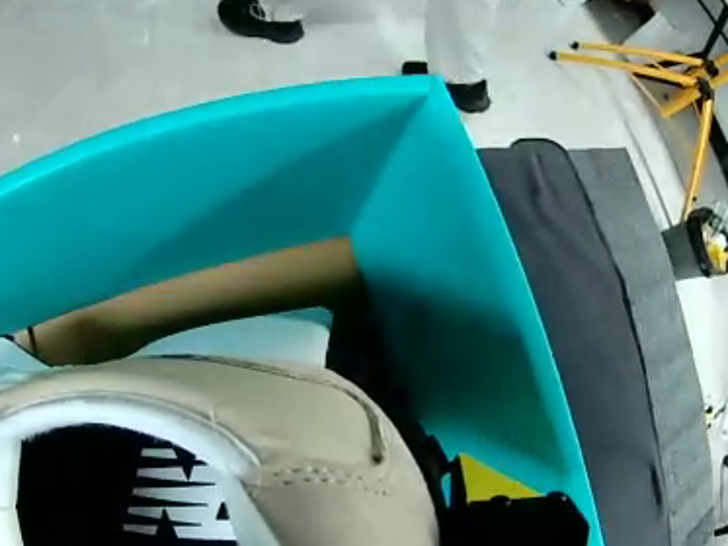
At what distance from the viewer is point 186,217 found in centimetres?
15.2

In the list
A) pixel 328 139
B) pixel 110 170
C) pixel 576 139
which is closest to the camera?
pixel 110 170

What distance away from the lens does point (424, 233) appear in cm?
15.7

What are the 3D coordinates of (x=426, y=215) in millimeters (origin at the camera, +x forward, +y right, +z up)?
(152, 23, 22)

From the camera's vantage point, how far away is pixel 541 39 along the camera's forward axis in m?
1.490

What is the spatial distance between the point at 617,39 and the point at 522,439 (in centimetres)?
247.4

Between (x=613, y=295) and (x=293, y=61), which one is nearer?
(x=613, y=295)

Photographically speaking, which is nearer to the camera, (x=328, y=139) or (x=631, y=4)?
(x=328, y=139)

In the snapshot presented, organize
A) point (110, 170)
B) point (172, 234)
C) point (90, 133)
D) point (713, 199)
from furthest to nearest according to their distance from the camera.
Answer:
1. point (713, 199)
2. point (90, 133)
3. point (172, 234)
4. point (110, 170)

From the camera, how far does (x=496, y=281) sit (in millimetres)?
121

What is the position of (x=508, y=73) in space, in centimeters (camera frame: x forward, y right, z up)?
(137.0, 52.2, 78.0)

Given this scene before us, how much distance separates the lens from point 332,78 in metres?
1.194

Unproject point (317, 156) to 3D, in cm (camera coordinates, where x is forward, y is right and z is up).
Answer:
(14.4, -1.8, 4.2)

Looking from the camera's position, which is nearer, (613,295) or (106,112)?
(613,295)

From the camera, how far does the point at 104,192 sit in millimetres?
110

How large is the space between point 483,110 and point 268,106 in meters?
1.324

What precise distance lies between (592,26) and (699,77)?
75.8 centimetres

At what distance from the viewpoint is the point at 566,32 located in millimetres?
1569

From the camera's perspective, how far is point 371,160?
16.2 cm

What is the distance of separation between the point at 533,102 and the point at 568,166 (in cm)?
126.8

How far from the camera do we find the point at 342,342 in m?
0.229

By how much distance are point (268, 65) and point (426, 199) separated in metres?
1.236

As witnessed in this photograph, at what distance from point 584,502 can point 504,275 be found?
0.262ft
